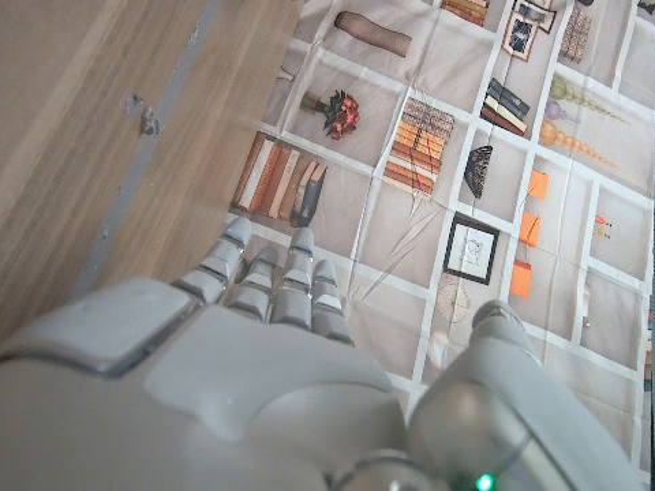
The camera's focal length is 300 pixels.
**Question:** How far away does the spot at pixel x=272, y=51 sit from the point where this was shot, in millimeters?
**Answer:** 504 mm

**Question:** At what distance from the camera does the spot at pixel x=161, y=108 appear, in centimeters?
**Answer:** 24.5 cm

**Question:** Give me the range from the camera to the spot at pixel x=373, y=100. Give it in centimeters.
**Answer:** 61.2 cm

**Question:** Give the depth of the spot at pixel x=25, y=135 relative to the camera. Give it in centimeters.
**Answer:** 14.4 cm

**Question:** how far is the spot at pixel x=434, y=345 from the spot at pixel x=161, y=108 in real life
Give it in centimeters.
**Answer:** 50.4 cm

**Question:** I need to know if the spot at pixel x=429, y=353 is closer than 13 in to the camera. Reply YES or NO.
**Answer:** NO

